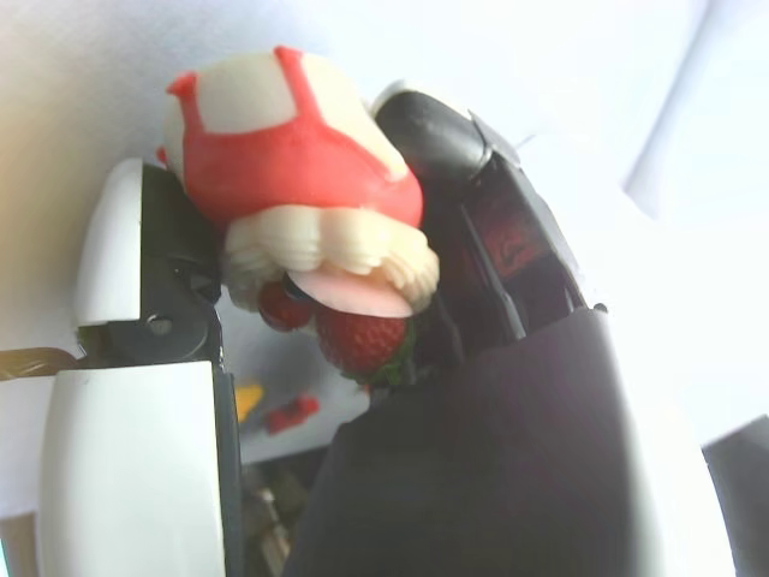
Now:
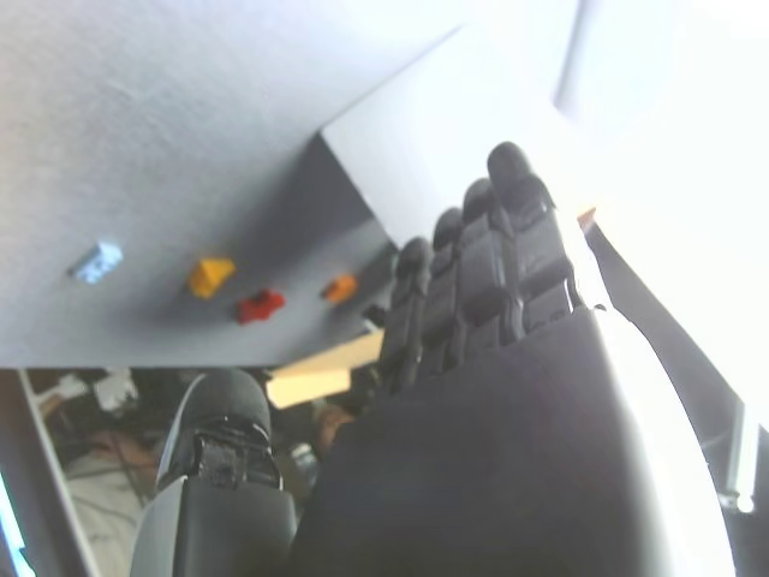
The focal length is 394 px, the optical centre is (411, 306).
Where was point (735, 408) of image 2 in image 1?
out of view
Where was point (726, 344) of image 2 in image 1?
out of view
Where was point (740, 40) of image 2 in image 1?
out of view
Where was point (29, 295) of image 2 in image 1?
[25, 459]
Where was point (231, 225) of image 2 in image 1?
[260, 357]
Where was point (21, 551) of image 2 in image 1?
out of view
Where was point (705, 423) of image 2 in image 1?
out of view
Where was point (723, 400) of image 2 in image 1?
out of view
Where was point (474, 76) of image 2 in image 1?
[555, 194]
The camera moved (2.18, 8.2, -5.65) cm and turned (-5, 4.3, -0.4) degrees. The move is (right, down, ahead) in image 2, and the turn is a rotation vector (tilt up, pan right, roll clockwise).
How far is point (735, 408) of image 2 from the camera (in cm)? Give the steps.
Same point in image 1: out of view, so can't triangulate
Depth by eye: about 51.1 cm
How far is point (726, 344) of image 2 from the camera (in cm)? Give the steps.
Same point in image 1: out of view, so can't triangulate
Depth by eye: about 50.3 cm
